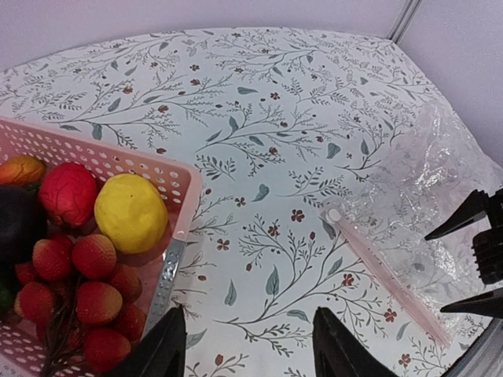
Q: If this photo were mirrored side-to-side, on which side of centre would the dark purple eggplant be: left or right?
Options: left | right
A: right
Q: If the hand sits mid-frame, which side of it, right or left, has less room to spare because of the dark purple eggplant?
Options: right | left
A: left
